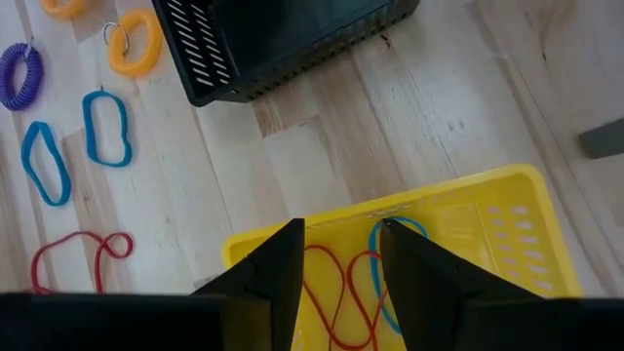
> distance camera point (401, 18)
Use mm. No need to be exact.
202 mm.
> Can you see whether point (274, 109) or the yellow bin at (507, 195) is farther from the camera?
Point (274, 109).
> distance from the yellow bin at (507, 195) to point (279, 50)? Use mm. No need to be exact.
171 mm.
> what depth is point (303, 52) at
Use mm. No need to be exact.
176 mm.
> What distance separates point (604, 162) from point (274, 109)? Use mm. No need to be exact.
201 mm.
> depth of point (604, 162)
Use mm. No need to be exact.
175 mm.
> how about point (290, 56), is it farther than 100 mm from the camera
Yes.
> What's the z-distance of point (477, 93) from the camera? Use mm. No need to be exact.
194 mm.
